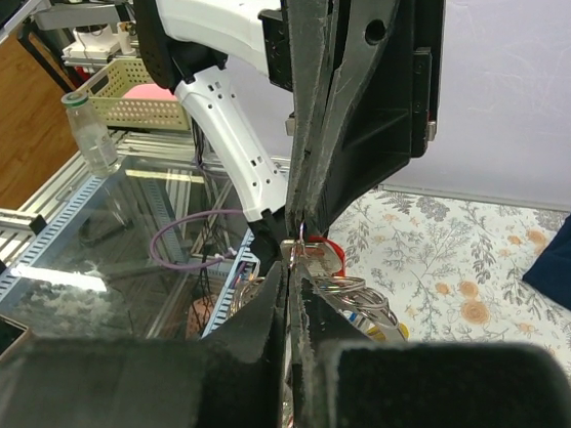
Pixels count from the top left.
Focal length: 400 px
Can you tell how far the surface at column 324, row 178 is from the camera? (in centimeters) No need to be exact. 15 centimeters
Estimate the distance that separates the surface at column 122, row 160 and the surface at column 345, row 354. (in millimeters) 941 millimeters
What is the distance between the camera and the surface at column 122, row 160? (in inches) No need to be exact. 35 inches
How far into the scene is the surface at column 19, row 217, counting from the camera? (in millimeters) 733 millimeters
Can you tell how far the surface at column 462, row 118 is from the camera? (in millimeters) 706 millimeters
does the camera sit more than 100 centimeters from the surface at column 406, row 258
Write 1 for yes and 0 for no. 0
